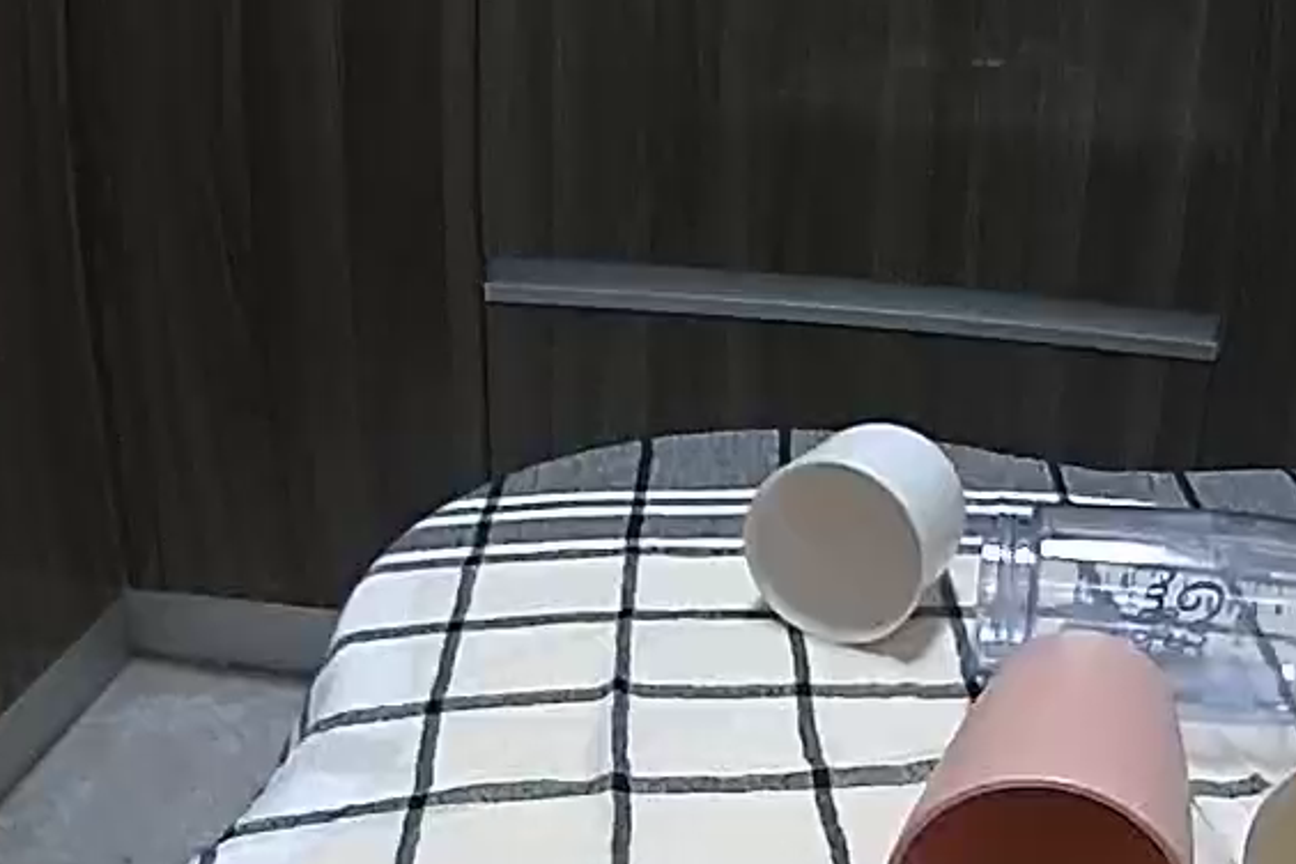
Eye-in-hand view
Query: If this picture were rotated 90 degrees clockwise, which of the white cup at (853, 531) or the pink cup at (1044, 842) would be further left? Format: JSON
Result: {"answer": "the pink cup"}
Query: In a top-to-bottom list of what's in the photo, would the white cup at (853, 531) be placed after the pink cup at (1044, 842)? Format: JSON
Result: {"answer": "no"}
